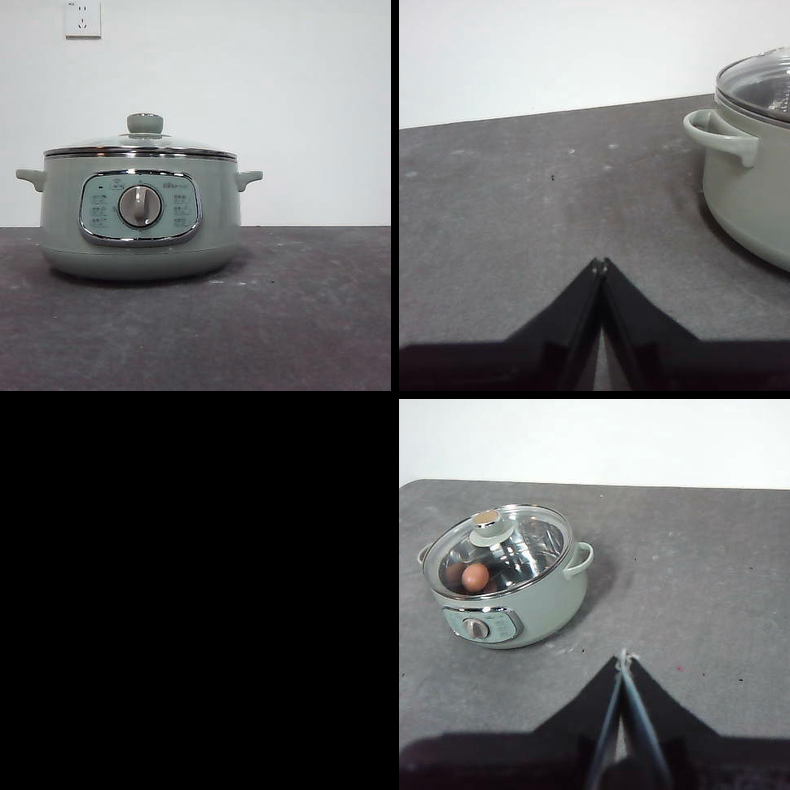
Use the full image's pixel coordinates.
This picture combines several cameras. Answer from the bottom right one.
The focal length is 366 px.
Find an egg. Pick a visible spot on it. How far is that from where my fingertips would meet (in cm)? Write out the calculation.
Where the fingertips would meet: pixel (626, 664), depth ≈ 13.4 cm
Egg: pixel (474, 577), depth ≈ 62.8 cm
Forward = object depth − fingertip depth = 62.8 − 13.4 = 49.4 cm
Right of the fingertips ≈ -25.9 cm
Down from the fingertips ≈ -5.4 cm
Straight-line distance = √(forward² + right² + down²) = √(49.4² + (-25.9)² + (-5.4)²) = 56.0 cm
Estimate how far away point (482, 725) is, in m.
0.525
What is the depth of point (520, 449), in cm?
95.3
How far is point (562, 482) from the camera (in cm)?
98.8
